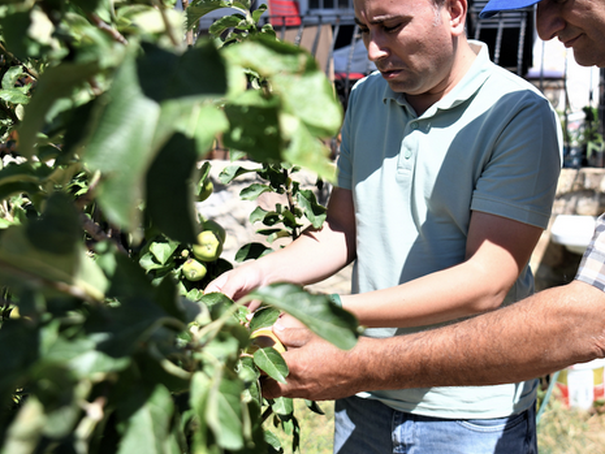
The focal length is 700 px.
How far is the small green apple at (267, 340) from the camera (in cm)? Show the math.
Opposite edges: (249, 348), (285, 349)
Real size ≈ 6.1 cm
Size in pixels = √((285 − 249)² + (349 − 348)²) = 36 px
Depth = focal length × real size / size in pixels = 700 × 6.1 / 36 = 118.6 cm
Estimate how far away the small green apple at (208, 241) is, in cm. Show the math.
Opposite edges: (217, 222), (200, 261)
Real size ≈ 9.2 cm
Size in pixels = √((217 − 200)² + (261 − 222)²) = 43 px
Depth = focal length × real size / size in pixels = 700 × 9.2 / 43 = 149.8 cm
